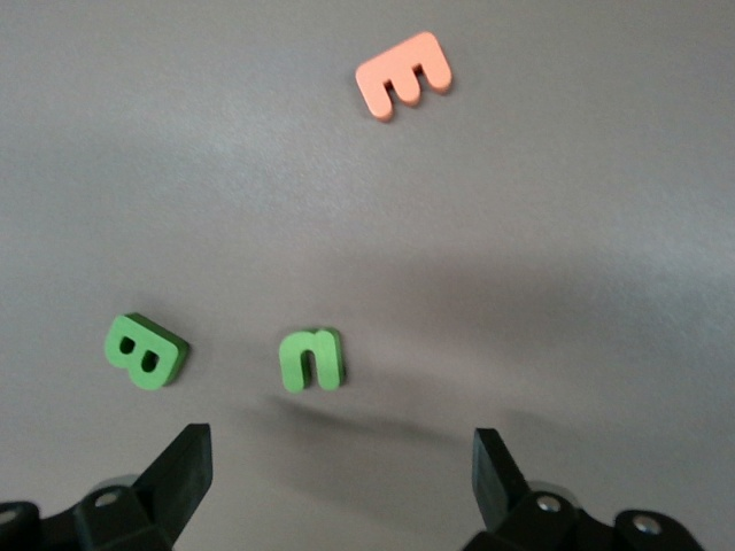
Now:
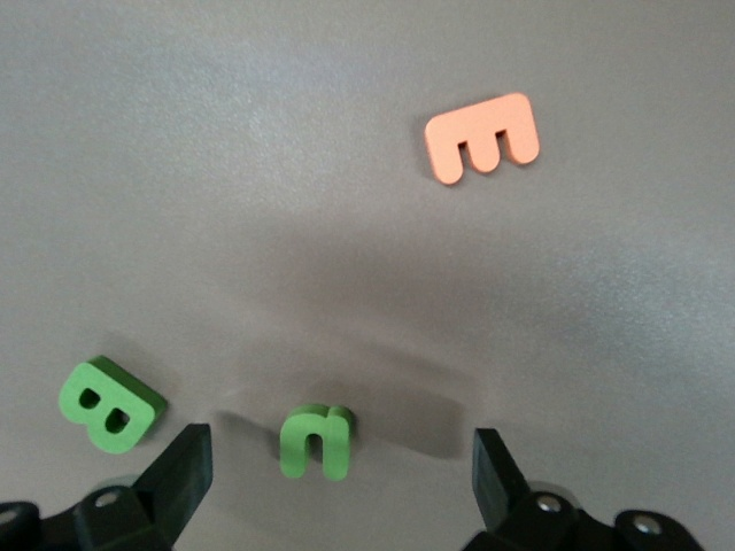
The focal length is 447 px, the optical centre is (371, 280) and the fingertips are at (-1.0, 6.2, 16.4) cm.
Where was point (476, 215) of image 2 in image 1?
[413, 142]
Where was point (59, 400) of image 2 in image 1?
[104, 349]
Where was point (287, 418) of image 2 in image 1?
[284, 339]
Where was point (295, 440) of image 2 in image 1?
[292, 356]
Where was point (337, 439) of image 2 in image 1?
[327, 352]
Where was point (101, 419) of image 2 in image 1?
[138, 361]
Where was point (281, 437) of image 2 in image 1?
[280, 355]
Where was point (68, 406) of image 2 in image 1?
[111, 354]
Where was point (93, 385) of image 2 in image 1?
[129, 333]
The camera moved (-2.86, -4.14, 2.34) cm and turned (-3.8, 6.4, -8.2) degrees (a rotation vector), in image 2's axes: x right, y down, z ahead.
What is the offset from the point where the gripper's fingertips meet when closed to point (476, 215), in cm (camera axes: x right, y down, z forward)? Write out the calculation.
Same point in image 1: (413, 142)
Lens distortion: small
Corrected for the turn = (413, 142) rotated by (3.8, -6.4, 8.2) degrees = (385, 114)
Disparity in y = 114 - 215 = -101 px
Pixels from centre = 114 - 280 = -166 px
Depth = (focal length × move down - pixels from centre × move ahead) / disparity = (447 × (-4.14) - (-166) × 2.34) / (-101) = (-1850.58 - (-388.44)) / (-101) = -1462.14 / (-101) = 14.5 cm
Right of the camera = (x - centre x) × depth / focal length = (476 - 371) × 14.5 / 447 = 3.4 cm
Down from the camera = (y - centre y) × depth / focal length = (215 - 280) × 14.5 / 447 = -2.1 cm
From the fingertips = (right, down, depth) - fingertips = (3.4, -2.1, 14.5) - (-1.0, 6.2, 16.4) = (4.4, -8.3, -1.9) cm
Between the fingers? no
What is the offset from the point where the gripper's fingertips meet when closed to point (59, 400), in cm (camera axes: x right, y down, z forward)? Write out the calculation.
Same point in image 1: (104, 349)
Lens distortion: small
Corrected for the turn = (104, 349) rotated by (3.8, -6.4, 8.2) degrees = (27, 278)
Disparity in y = 278 - 400 = -122 px
Pixels from centre = 278 - 280 = -2 px
Depth = (focal length × move down - pixels from centre × move ahead) / disparity = (447 × (-4.14) - (-2) × 2.34) / (-122) = (-1850.58 - (-4.68)) / (-122) = -1845.9 / (-122) = 15.1 cm
Right of the camera ≈ -10.7 cm
Down from the camera ≈ 4.1 cm
From the fingertips = (right, down, depth) - fingertips = (-10.7, 4.1, 15.1) - (-1.0, 6.2, 16.4) = (-9.7, -2.1, -1.3) cm
Between the fingers? no
